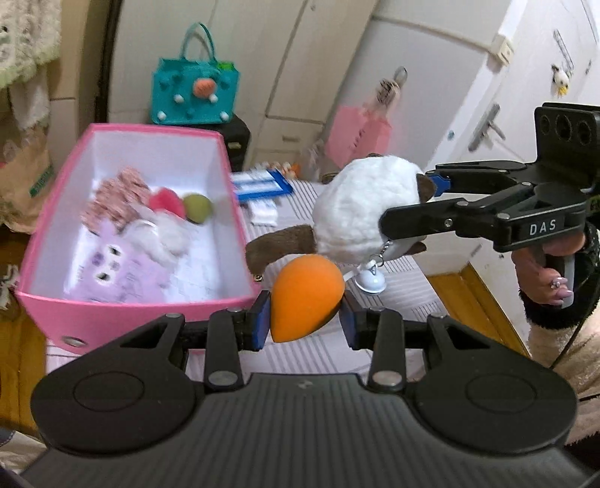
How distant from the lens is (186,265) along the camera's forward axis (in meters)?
0.32

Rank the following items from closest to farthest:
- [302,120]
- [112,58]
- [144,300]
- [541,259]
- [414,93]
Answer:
[541,259] → [144,300] → [112,58] → [414,93] → [302,120]

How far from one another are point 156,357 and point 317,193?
514mm

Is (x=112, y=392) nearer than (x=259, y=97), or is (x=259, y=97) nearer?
(x=112, y=392)

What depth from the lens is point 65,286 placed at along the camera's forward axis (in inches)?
8.52

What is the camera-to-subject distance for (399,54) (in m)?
0.93

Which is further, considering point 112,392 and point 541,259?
point 541,259

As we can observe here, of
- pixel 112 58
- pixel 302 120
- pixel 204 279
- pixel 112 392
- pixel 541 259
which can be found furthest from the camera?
pixel 302 120

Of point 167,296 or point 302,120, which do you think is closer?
point 167,296

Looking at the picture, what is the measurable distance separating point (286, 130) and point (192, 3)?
753 mm

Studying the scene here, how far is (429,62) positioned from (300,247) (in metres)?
1.01

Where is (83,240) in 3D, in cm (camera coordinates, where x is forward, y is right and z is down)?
(27.6, -27.8, 1.1)

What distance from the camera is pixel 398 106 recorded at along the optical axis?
966mm

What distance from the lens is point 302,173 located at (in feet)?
4.65

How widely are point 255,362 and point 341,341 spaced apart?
0.367 feet

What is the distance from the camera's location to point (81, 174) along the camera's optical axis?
0.27 m

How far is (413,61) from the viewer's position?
0.87 meters

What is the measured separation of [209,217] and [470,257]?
1.76 metres

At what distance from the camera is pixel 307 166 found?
54.57 inches

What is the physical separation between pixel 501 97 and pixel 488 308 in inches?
51.91

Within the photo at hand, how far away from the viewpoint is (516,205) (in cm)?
11.8

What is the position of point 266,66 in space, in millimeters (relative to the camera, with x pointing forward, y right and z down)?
(995, -149, -673)

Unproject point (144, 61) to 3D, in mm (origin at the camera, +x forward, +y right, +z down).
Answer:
(739, -560, -606)
